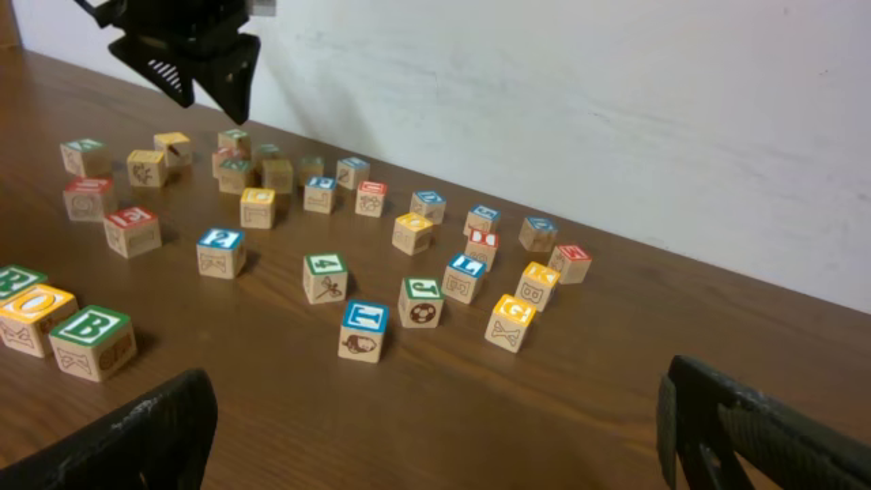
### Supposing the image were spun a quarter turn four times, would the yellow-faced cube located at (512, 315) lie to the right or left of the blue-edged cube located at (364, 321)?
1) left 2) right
2)

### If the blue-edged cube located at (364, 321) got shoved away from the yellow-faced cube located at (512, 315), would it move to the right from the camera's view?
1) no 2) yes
1)

